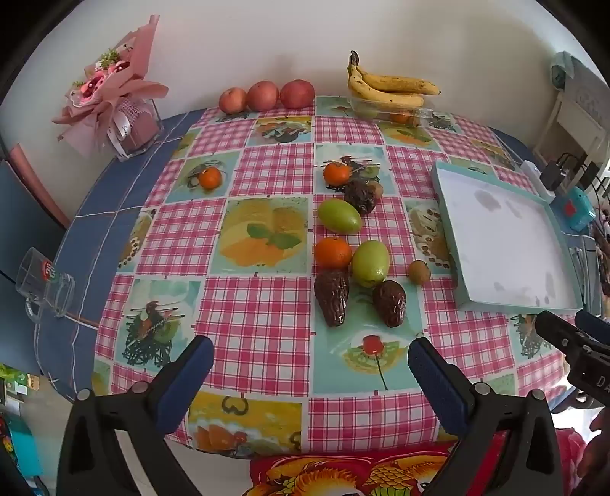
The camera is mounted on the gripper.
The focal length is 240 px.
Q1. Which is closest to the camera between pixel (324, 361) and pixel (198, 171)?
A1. pixel (324, 361)

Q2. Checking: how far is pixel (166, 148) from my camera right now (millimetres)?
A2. about 413 millimetres

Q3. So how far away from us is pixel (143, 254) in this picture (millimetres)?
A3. about 279 millimetres

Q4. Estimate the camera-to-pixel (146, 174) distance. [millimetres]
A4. about 373 millimetres

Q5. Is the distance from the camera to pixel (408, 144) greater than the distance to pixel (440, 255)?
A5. yes

